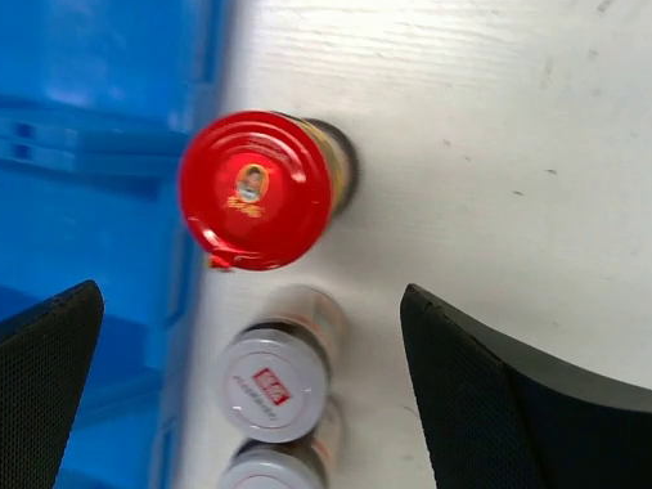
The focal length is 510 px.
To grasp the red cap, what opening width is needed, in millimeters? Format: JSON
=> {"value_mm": 63}
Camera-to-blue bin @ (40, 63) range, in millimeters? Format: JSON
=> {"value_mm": 364}
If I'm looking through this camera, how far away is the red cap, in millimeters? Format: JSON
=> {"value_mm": 203}
